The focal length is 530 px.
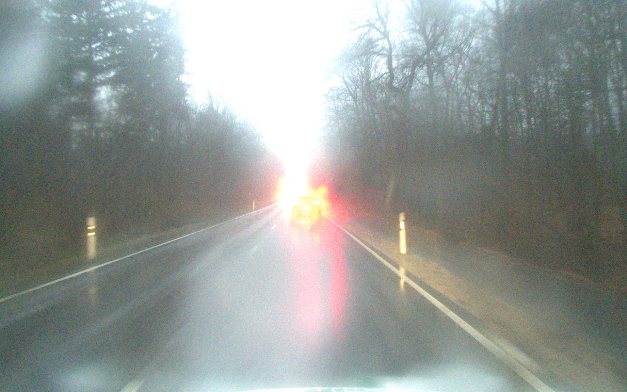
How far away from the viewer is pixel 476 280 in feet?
32.3

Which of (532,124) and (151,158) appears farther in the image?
(151,158)

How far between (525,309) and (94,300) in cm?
1089

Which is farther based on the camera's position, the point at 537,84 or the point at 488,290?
the point at 537,84

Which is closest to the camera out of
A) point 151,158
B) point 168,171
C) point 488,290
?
point 488,290

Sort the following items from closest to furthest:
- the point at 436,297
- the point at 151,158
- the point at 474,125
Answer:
the point at 436,297 < the point at 474,125 < the point at 151,158

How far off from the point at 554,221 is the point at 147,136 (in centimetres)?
2857

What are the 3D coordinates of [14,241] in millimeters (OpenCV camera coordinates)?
(-13168, 2006, 22808)

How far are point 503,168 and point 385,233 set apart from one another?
2237cm

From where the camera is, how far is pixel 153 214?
4087 cm

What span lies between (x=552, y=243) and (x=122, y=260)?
44.7ft

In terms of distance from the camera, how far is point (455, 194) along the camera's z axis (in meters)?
29.8

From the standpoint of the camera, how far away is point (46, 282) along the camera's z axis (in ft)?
34.2

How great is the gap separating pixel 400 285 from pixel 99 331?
9.57 metres

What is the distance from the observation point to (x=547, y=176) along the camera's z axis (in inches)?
711

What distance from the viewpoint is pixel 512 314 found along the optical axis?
7.32m

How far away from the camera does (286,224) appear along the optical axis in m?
27.6

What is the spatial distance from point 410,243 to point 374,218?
1188 millimetres

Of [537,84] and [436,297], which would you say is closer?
[436,297]

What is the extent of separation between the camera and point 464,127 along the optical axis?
102 ft

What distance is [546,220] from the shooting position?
18.9m

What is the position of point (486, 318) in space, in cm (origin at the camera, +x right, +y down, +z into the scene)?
(220, 157, 691)

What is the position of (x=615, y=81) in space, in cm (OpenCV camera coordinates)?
(906, -323, 1608)
